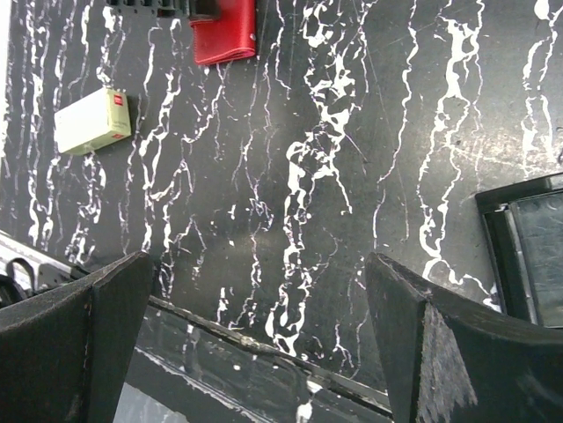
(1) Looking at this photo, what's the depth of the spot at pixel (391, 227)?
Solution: 340 mm
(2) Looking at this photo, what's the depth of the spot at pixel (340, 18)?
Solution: 358 mm
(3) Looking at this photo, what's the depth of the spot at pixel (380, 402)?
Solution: 348 mm
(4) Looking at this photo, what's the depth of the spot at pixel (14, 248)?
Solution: 642 mm
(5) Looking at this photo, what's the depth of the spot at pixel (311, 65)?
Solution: 373 mm
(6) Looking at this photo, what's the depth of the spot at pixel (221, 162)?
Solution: 427 mm
